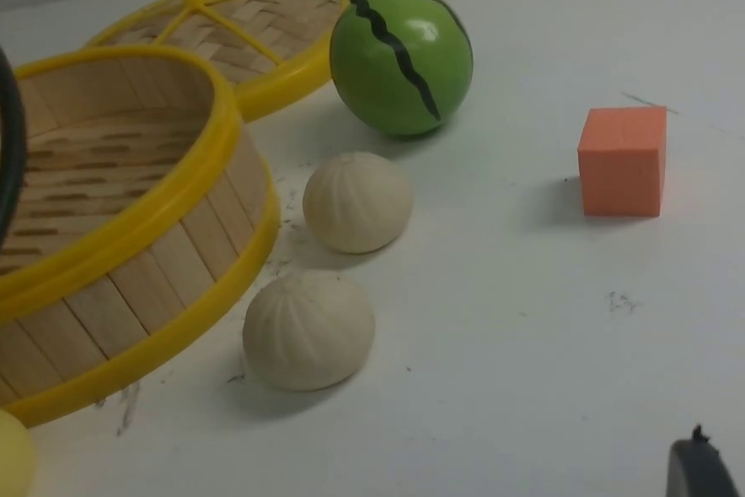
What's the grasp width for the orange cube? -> 3.5 cm
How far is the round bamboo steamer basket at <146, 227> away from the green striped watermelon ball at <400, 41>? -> 15.5 cm
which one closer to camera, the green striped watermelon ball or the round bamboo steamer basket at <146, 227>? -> The round bamboo steamer basket
